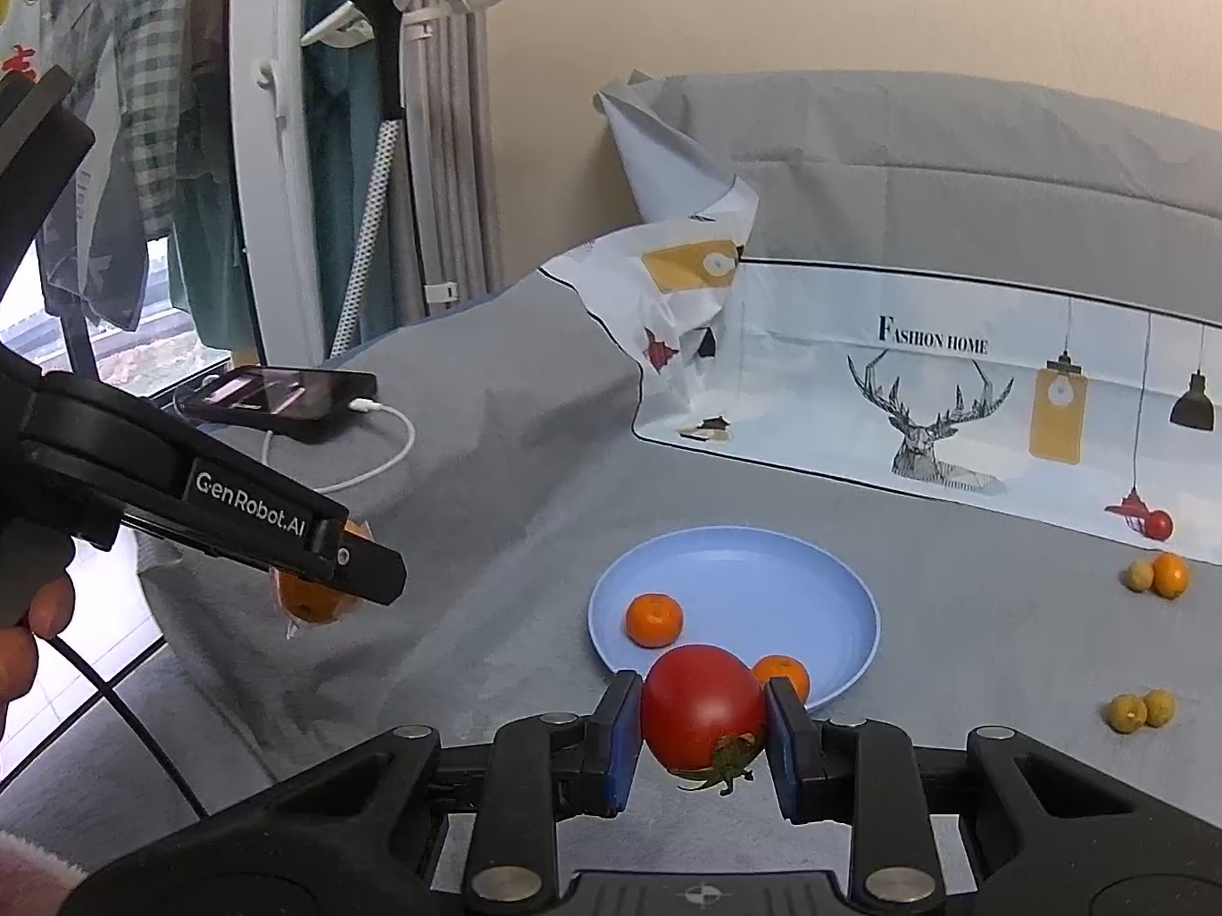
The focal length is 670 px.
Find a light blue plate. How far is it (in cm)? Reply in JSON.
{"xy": [753, 591], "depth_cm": 48.5}
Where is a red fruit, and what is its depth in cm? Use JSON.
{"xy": [703, 711], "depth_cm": 12.2}
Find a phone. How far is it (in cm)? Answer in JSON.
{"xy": [292, 402], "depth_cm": 37.5}
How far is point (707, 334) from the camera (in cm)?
77.6
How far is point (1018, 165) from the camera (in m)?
0.585
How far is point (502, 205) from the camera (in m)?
1.037
